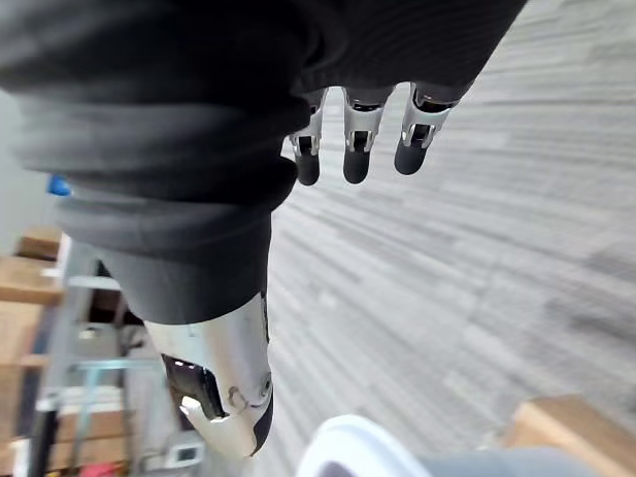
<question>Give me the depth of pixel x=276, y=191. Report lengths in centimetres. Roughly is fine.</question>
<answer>Somewhere near 6 cm.</answer>
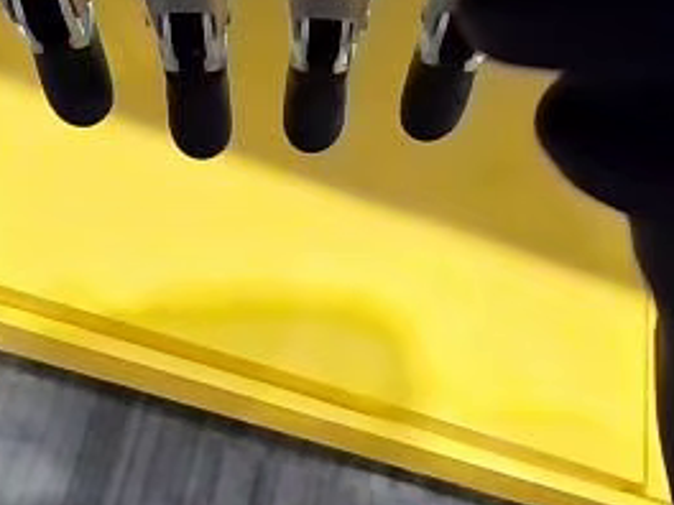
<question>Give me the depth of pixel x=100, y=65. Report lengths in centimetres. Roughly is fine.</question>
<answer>Somewhere near 16 cm.</answer>
